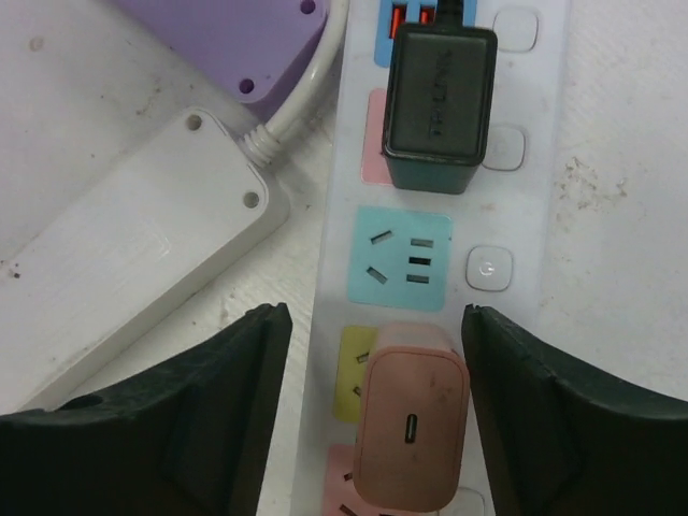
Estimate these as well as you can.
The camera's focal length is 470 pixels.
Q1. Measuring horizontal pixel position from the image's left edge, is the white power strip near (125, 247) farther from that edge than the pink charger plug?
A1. no

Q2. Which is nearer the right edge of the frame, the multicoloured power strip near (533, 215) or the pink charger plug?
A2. the multicoloured power strip

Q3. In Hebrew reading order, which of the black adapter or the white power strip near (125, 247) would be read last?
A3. the white power strip

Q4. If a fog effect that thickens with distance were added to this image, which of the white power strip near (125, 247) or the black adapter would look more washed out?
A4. the white power strip

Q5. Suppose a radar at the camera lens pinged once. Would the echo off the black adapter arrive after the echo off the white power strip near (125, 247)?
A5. no

